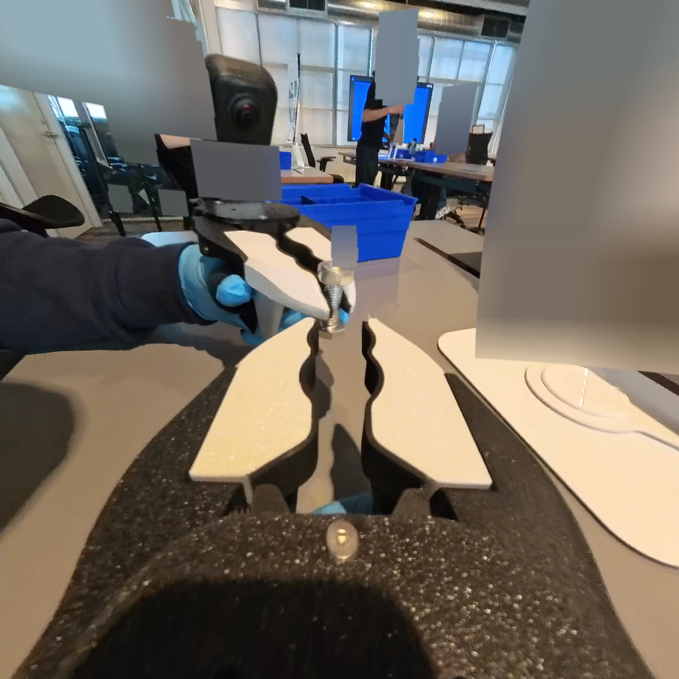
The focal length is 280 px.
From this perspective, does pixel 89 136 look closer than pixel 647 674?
No

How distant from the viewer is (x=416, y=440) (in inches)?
2.87

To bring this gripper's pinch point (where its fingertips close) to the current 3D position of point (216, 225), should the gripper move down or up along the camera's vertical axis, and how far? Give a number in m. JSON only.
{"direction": "up", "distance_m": 0.067}

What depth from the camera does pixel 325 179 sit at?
5.656 ft

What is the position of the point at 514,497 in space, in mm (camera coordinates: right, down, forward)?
(38, 34, 61)

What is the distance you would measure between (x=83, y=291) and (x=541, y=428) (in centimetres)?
39.7

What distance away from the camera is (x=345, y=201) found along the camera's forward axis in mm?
644

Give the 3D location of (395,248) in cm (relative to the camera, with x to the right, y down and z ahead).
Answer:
(10.4, -17.1, 53.2)

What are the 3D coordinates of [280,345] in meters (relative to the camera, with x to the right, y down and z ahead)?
(-0.022, 0.002, 0.106)

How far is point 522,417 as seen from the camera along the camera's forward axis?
0.753 feet

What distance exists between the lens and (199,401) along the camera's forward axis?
82 mm

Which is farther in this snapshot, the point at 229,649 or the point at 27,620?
the point at 27,620

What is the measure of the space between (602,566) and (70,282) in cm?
42.0

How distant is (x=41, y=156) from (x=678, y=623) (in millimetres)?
4364

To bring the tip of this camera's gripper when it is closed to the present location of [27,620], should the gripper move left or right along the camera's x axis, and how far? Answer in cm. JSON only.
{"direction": "left", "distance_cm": 14.3}

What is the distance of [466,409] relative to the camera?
8.2 centimetres

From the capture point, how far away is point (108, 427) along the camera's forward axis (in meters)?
0.216

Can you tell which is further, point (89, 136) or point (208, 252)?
point (89, 136)

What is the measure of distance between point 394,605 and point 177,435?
0.059m

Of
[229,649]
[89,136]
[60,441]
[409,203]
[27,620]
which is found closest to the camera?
[229,649]

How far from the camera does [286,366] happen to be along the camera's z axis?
3.76 inches

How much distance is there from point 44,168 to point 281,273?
161.46 inches

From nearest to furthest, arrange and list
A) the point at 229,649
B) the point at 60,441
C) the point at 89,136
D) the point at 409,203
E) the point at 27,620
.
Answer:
1. the point at 229,649
2. the point at 27,620
3. the point at 60,441
4. the point at 409,203
5. the point at 89,136

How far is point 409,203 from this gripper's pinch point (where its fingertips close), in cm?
44.7

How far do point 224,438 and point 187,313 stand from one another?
0.228m

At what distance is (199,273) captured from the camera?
222 millimetres

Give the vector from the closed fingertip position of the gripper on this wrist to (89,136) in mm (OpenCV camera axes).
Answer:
(-1179, -949, 1197)
